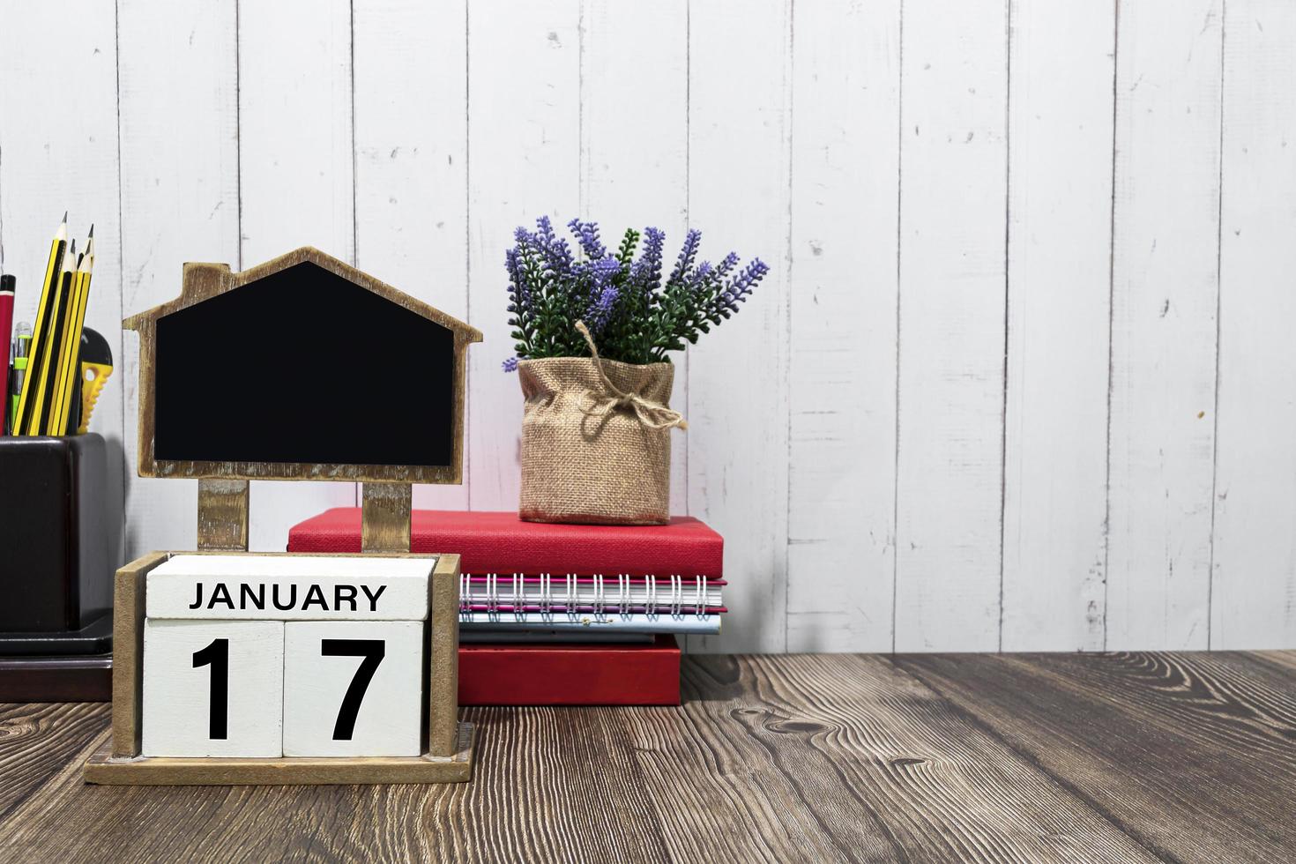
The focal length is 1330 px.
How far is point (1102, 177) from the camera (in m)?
0.702
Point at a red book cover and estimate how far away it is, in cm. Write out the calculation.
Pixel: (532, 541)
Opposite edges: (292, 530), (719, 554)
Size in the image = sqrt((719 - 292)^2 + (554 - 530)^2) = 428 px
Physical size ≈ 18.7 cm
Distance = focal length * physical size / size in the image = 1330 * 18.7 / 428 = 58.1 cm
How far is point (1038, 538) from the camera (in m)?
0.700
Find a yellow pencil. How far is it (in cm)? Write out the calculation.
Pixel: (39, 329)
Opposite edges: (21, 433), (65, 212)
Size in the image = sqrt((65 - 21)^2 + (433 - 212)^2) = 225 px
Physical size ≈ 9.9 cm
Distance = focal length * physical size / size in the image = 1330 * 9.9 / 225 = 58.5 cm
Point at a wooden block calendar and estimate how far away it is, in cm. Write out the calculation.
Pixel: (294, 613)
Opposite edges: (275, 780), (314, 251)
Size in the image = sqrt((314 - 275)^2 + (780 - 251)^2) = 530 px
Physical size ≈ 19.4 cm
Distance = focal length * physical size / size in the image = 1330 * 19.4 / 530 = 48.7 cm
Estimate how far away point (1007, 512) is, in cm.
69.8
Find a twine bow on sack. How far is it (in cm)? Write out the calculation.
Pixel: (626, 399)
Opposite edges: (576, 328), (687, 428)
Size in the image = sqrt((687 - 576)^2 + (428 - 328)^2) = 149 px
Physical size ≈ 6.8 cm
Distance = focal length * physical size / size in the image = 1330 * 6.8 / 149 = 60.7 cm
